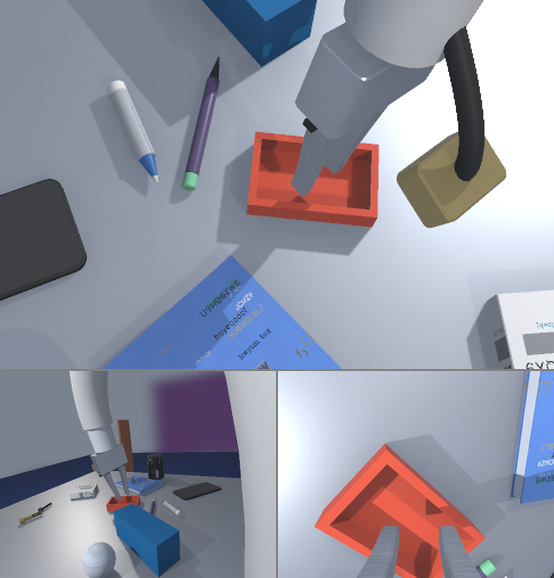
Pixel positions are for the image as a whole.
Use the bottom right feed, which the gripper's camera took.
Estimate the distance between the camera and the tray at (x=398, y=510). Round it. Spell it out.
Five inches.
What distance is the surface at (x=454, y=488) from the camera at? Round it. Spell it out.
Five inches.
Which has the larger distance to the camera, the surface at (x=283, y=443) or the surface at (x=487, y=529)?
The surface at (x=487, y=529).
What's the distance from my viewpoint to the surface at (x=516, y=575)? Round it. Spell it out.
Seven inches.
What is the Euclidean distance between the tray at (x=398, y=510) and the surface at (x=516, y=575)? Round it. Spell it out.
Six inches.
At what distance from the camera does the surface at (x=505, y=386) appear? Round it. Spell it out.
Five inches.
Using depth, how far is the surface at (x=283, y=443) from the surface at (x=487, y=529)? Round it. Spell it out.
Six inches.
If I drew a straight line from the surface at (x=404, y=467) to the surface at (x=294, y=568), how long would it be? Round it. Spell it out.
Five inches.
